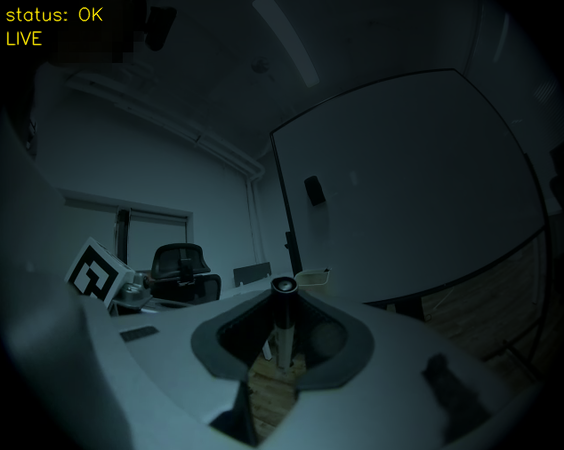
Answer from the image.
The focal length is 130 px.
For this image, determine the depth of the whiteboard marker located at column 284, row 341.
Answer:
approx. 0.099 m
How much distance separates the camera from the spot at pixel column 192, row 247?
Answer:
approx. 0.726 m
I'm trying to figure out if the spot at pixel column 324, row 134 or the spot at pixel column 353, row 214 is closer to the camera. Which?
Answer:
the spot at pixel column 353, row 214
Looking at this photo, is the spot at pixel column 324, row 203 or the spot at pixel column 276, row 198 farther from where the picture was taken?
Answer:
the spot at pixel column 276, row 198
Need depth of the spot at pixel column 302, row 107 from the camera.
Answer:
approx. 2.093 m
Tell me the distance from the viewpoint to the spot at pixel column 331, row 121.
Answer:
approx. 0.481 m
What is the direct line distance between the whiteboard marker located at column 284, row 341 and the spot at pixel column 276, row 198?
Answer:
approx. 2.593 m
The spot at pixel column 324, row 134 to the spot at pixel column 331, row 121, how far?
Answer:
approx. 0.074 m
